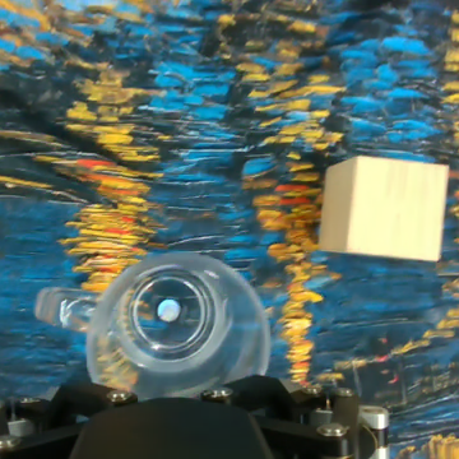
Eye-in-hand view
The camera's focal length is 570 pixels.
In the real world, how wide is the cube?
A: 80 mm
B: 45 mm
A

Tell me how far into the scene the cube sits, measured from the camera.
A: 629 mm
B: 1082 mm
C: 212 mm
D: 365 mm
D

